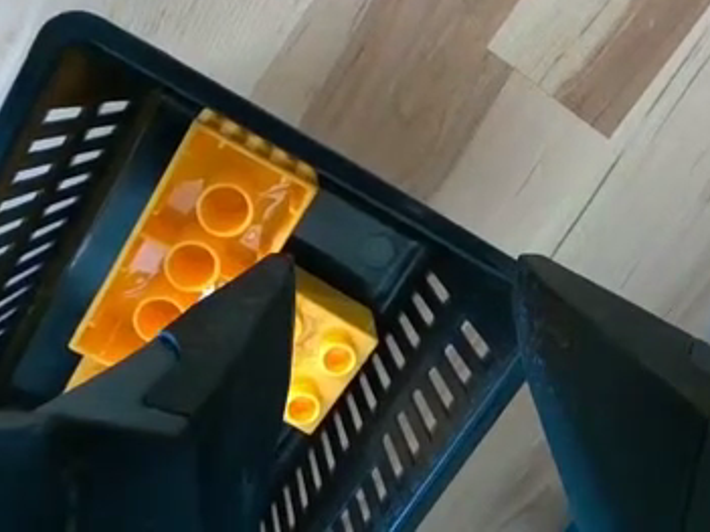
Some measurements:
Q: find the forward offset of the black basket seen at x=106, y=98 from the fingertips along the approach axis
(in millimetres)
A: 44
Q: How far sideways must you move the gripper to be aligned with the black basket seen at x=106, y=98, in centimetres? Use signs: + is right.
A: -6.5
